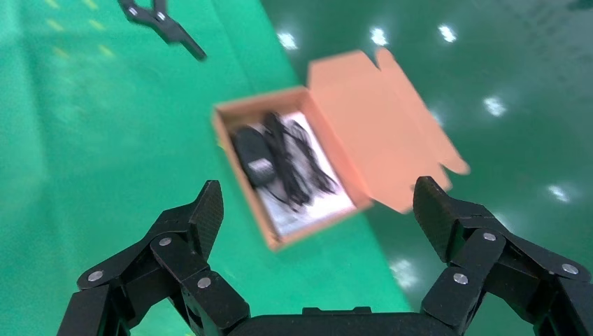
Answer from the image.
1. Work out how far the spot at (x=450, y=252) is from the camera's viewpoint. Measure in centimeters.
Roughly 11.8 centimeters.
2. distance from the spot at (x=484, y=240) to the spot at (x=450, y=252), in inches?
About 0.9 inches, straight-line.
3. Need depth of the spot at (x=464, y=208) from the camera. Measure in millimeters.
The spot at (x=464, y=208) sits about 119 millimeters away.
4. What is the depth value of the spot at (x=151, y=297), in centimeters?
Maybe 9.8 centimeters.
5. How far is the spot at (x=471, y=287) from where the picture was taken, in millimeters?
It's roughly 78 millimeters from the lens.
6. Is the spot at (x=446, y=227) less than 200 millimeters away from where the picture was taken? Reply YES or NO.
YES.
